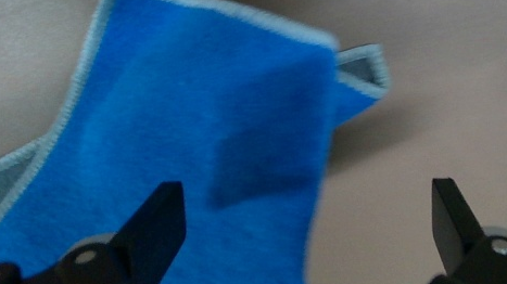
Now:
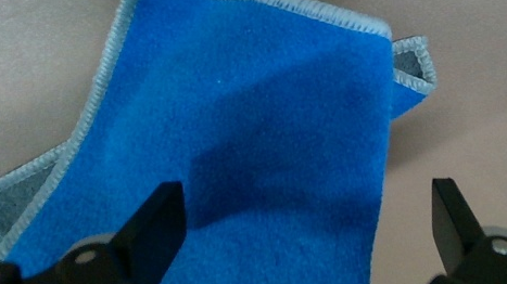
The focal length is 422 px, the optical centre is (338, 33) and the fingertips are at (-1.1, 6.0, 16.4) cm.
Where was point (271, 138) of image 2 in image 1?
[225, 136]
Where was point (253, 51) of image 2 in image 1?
[213, 56]
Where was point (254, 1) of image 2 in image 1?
[215, 12]
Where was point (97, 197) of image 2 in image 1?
[72, 185]
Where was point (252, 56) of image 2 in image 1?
[212, 61]
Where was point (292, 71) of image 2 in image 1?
[246, 75]
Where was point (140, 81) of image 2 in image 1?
[114, 80]
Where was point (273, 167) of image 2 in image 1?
[226, 161]
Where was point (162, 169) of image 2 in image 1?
[130, 161]
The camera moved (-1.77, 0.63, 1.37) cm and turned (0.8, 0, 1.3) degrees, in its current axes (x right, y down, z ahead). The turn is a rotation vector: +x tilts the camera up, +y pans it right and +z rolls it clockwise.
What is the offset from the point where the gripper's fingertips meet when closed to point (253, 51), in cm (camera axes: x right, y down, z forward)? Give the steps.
In image 1: (213, 56)
Lens distortion: small
Without the rotation = (213, 56) rotated by (-0.8, 0, -1.3) degrees = (214, 65)
Disparity in x = 214 - 253 = -39 px
Pixels from centre = 214 - 338 = -124 px
Depth = (focal length * move right - pixels from centre * move ahead) / disparity = (422 * (-1.77) - (-124) * 1.37) / (-39) = (-746.94 - (-169.88)) / (-39) = -577.06 / (-39) = 14.8 cm
Right of the camera = (x - centre x) * depth / focal length = (253 - 338) * 14.8 / 422 = -3.0 cm
Down from the camera = (y - centre y) * depth / focal length = (51 - 33) * 14.8 / 422 = 0.6 cm
Offset = (right, down, depth) - fingertips = (-3.0, 0.6, 14.8) - (-1.1, 6.0, 16.4) = (-1.9, -5.4, -1.6) cm
Between the fingers? no
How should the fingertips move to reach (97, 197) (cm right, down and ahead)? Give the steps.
In image 1: (72, 185)
Lens distortion: small
Without the rotation = (72, 185) rotated by (-0.8, 0, -1.3) degrees = (74, 198)
Disparity in x = 74 - 97 = -23 px
Pixels from centre = 74 - 338 = -264 px
Depth = (focal length * move right - pixels from centre * move ahead) / disparity = (422 * (-1.77) - (-264) * 1.37) / (-23) = (-746.94 - (-361.68)) / (-23) = -385.26 / (-23) = 16.8 cm
Right of the camera: about -9.8 cm
Down from the camera: about 6.6 cm
Offset = (right, down, depth) - fingertips = (-9.8, 6.6, 16.8) - (-1.1, 6.0, 16.4) = (-8.7, 0.6, 0.4) cm
Between the fingers? no
